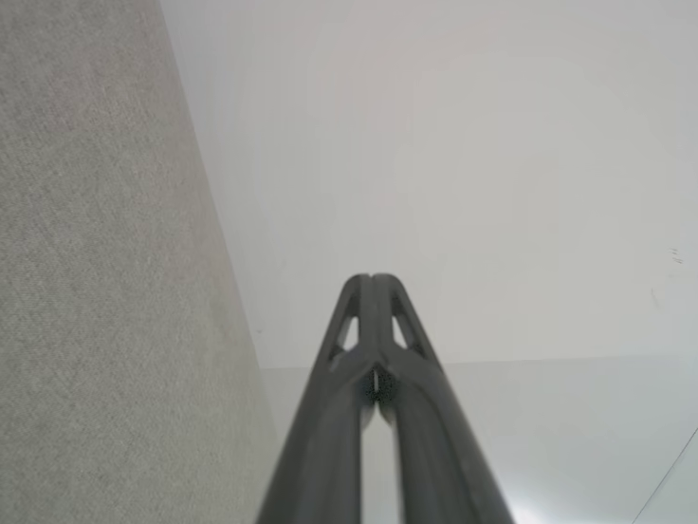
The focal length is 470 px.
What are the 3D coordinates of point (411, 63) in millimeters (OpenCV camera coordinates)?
(61, -196, 441)

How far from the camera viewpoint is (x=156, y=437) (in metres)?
0.307

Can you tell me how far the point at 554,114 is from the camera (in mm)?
462

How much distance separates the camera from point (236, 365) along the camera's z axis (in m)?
0.497

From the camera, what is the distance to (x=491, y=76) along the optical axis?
0.444m

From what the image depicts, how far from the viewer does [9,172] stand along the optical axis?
189mm

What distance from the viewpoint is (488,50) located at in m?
0.429

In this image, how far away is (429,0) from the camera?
0.403 meters

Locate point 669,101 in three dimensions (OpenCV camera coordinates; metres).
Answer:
(0.330, -0.165, 0.446)

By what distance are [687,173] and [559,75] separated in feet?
0.667

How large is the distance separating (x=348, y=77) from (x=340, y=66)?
0.013 m

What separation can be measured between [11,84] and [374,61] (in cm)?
32.7

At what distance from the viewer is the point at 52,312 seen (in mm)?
214

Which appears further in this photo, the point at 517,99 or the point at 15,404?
the point at 517,99

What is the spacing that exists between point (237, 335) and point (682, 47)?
530 millimetres

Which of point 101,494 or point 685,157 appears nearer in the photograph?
point 101,494

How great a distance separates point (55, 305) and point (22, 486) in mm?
74

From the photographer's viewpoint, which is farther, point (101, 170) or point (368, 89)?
point (368, 89)

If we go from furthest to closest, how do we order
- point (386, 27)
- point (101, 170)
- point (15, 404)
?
1. point (386, 27)
2. point (101, 170)
3. point (15, 404)

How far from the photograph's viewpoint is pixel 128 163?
27.7 cm

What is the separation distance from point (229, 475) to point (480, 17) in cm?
48.2

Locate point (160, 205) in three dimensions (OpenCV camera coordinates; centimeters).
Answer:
(-12.6, -3.8, 31.7)

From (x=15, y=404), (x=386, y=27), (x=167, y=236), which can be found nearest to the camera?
(x=15, y=404)
